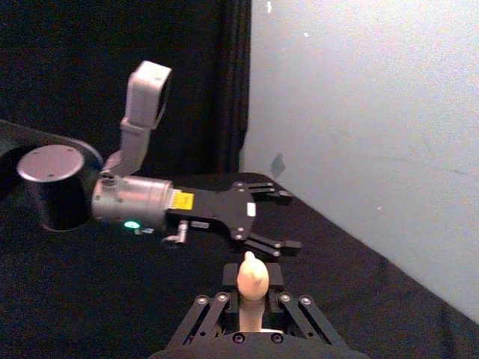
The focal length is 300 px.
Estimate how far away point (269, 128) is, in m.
0.820
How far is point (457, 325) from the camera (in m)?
0.367
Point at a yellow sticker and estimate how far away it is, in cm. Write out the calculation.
Pixel: (182, 200)
Edge pixels: (173, 199), (192, 202)
Apparent size = √((192 − 173)² + (202 − 199)²) = 19 px
Real size ≈ 2.1 cm
Distance from the camera = focal length × real size / apparent size = 300 × 2.1 / 19 = 33.2 cm
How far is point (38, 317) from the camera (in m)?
0.325
